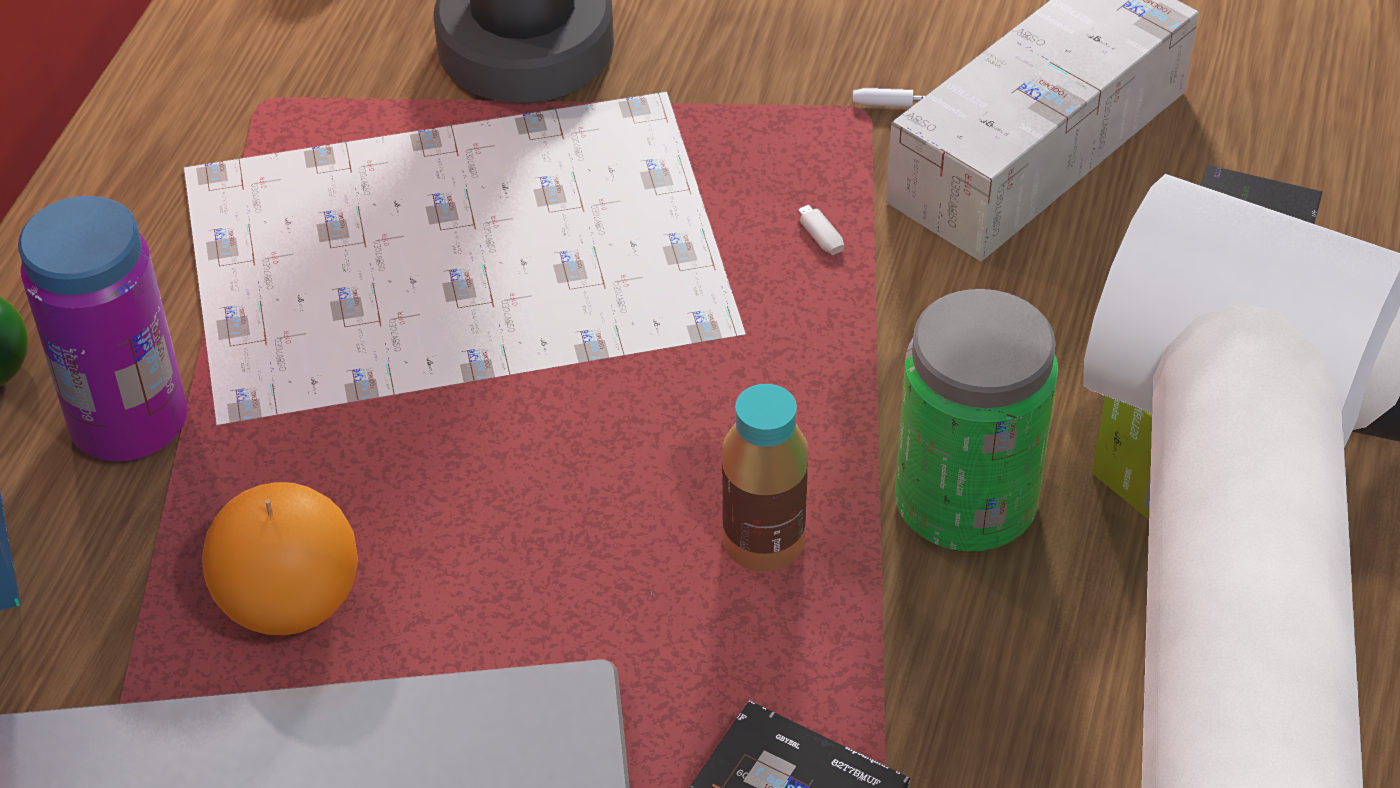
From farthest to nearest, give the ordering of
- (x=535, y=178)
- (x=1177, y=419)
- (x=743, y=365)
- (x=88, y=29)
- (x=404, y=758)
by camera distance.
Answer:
1. (x=88, y=29)
2. (x=535, y=178)
3. (x=743, y=365)
4. (x=404, y=758)
5. (x=1177, y=419)

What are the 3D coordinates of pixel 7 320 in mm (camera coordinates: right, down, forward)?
(-376, -40, 1340)

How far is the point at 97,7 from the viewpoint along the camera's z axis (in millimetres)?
1877

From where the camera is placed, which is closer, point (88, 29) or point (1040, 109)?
point (1040, 109)

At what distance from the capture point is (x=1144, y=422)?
4.127ft

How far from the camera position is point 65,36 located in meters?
1.837

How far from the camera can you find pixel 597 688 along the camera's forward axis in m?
1.215

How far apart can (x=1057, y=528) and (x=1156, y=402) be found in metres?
0.380

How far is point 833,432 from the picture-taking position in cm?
134.0

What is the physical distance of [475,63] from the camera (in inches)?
59.02

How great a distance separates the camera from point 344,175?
1477 mm

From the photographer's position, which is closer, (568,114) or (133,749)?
(133,749)

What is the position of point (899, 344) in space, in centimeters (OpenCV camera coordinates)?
(11.2, -2.8, 138.6)

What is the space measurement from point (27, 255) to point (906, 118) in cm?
49.8

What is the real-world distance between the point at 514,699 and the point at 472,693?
21mm

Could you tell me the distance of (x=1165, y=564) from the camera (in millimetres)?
845

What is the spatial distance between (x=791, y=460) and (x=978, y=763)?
0.570 feet
